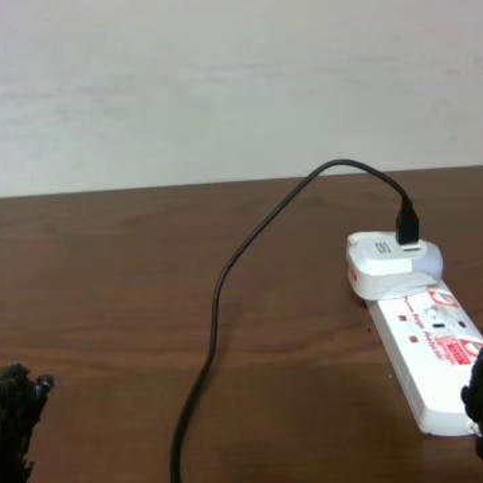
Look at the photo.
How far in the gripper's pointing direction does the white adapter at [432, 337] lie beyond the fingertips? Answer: 178 mm
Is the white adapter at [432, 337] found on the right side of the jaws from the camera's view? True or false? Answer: True
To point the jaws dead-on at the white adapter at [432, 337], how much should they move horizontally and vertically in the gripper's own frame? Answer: Right 135 mm, then down 118 mm
